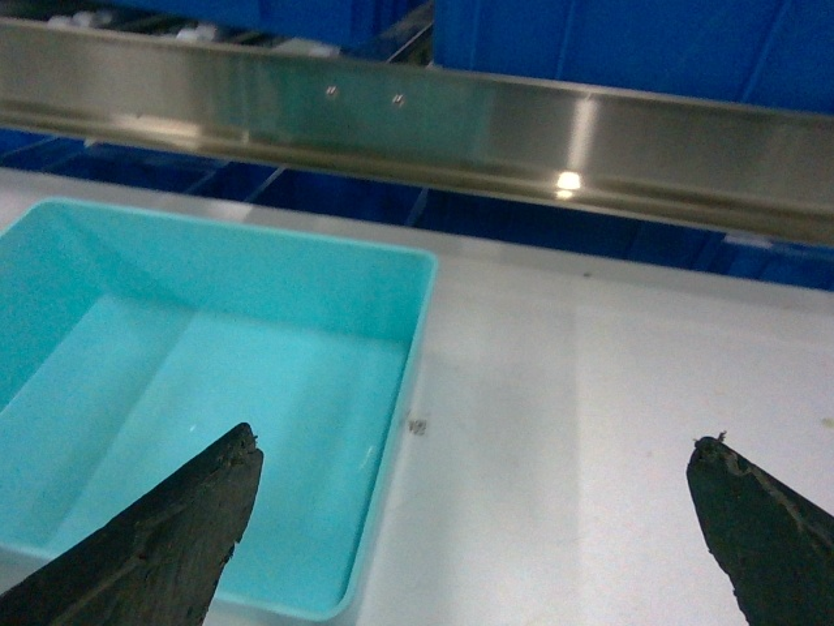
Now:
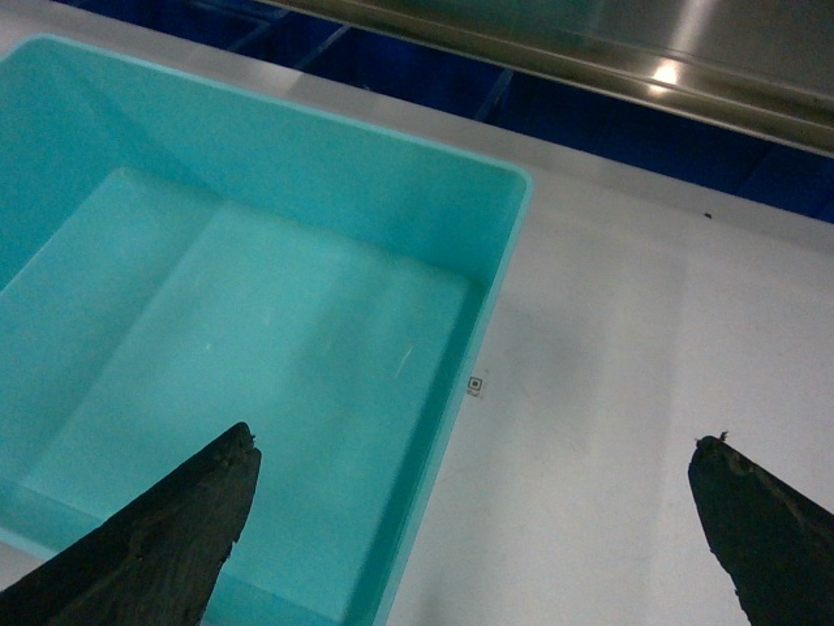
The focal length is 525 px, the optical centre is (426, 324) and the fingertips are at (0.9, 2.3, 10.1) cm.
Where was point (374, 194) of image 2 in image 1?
[319, 288]
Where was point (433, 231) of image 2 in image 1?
[369, 310]
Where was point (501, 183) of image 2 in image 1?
[414, 265]
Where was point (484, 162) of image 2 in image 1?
[399, 251]
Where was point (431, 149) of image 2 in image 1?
[360, 247]
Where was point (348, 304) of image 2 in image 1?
[308, 376]
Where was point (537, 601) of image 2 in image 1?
[491, 588]
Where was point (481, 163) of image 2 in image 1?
[398, 253]
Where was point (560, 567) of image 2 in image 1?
[507, 558]
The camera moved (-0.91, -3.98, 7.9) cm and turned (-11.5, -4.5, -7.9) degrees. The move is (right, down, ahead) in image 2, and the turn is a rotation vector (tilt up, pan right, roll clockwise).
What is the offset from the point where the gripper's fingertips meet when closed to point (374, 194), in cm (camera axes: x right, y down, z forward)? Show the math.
Same point in image 1: (319, 288)
Lens distortion: small
Without the rotation = (319, 288) rotated by (11.5, 4.5, 7.9) degrees = (372, 168)
Parallax in y = 168 - 194 = -26 px
Pixels from centre = 168 - 324 = -156 px
Depth = (focal length × move down - pixels from centre × move ahead) / parallax = (525 × (-3.98) - (-156) × 7.9) / (-26) = (-2089.5 - (-1232.4)) / (-26) = -857.1 / (-26) = 33.0 cm
Right of the camera = (x - centre x) × depth / focal length = (374 - 426) × 33.0 / 525 = -3.3 cm
Down from the camera = (y - centre y) × depth / focal length = (194 - 324) × 33.0 / 525 = -8.2 cm
From the fingertips = (right, down, depth) - fingertips = (-3.3, -8.2, 33.0) - (0.9, 2.3, 10.1) = (-4.2, -10.5, 22.9) cm
Would closing now pinch that exact spot? no
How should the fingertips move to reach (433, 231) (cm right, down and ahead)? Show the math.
Same point in image 1: (369, 310)
Lens distortion: small
Without the rotation = (369, 310) rotated by (11.5, 4.5, 7.9) degrees = (419, 198)
Parallax in y = 198 - 231 = -33 px
Pixels from centre = 198 - 324 = -126 px
Depth = (focal length × move down - pixels from centre × move ahead) / parallax = (525 × (-3.98) - (-126) × 7.9) / (-33) = (-2089.5 - (-995.4)) / (-33) = -1094.1 / (-33) = 33.2 cm
Right of the camera = (x - centre x) × depth / focal length = (433 - 426) × 33.2 / 525 = 0.4 cm
Down from the camera = (y - centre y) × depth / focal length = (231 - 324) × 33.2 / 525 = -5.9 cm
From the fingertips = (right, down, depth) - fingertips = (0.4, -5.9, 33.2) - (0.9, 2.3, 10.1) = (-0.5, -8.2, 23.1) cm
Would closing now pinch that exact spot? no
